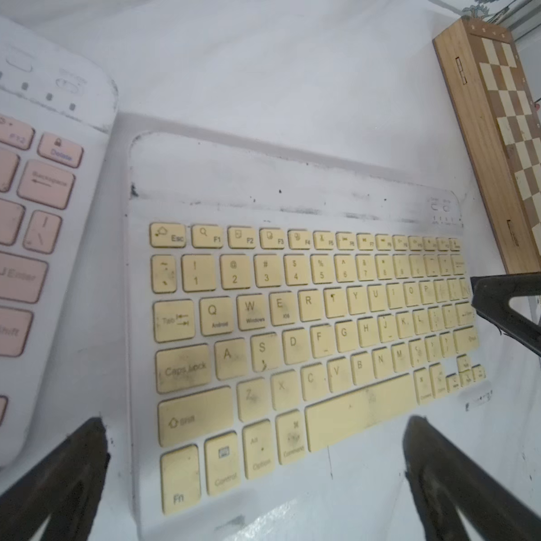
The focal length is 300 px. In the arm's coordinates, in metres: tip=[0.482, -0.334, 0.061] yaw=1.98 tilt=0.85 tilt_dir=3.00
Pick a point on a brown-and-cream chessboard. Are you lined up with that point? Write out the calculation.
Brown-and-cream chessboard: at (507, 140)
Spot straight below the gripper: (220, 416)
Error right in the image ≈ 0.283 m
Error up in the image ≈ 0.198 m
Image right, in the arm's axes = (cos(yaw), sin(yaw)) = (cos(1.98), sin(1.98)) = (-0.398, 0.917)
Image up, in the arm's axes = (-sin(yaw), cos(yaw)) = (-0.917, -0.398)
Move = error right * image right + error up * image up = 0.283 * (-0.398, 0.917) + 0.198 * (-0.917, -0.398) = (-0.294, 0.181) m
Target = tip + move = (0.482, -0.334) + (-0.294, 0.181) = (0.188, -0.153) m
Distance to move = sqrt((-0.294)^2 + 0.181^2) = 0.345 m
Lined up (within 0.02 m)? 0.345 >= 0.02, so no
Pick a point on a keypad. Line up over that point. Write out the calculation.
Keypad: at (306, 337)
Spot straight below the gripper: (220, 416)
Error right in the image ≈ 0.044 m
Error up in the image ≈ 0.028 m
Image right, in the arm's axes = (cos(yaw), sin(yaw)) = (cos(1.98), sin(1.98)) = (-0.398, 0.917)
Image up, in the arm's axes = (-sin(yaw), cos(yaw)) = (-0.917, -0.398)
Move = error right * image right + error up * image up = 0.044 * (-0.398, 0.917) + 0.028 * (-0.917, -0.398) = (-0.043, 0.029) m
Target = tip + move = (0.482, -0.334) + (-0.043, 0.029) = (0.439, -0.305) m
Distance to move = sqrt((-0.043)^2 + 0.029^2) = 0.052 m
Lined up already (within 0.02 m)? 0.052 >= 0.02, so no
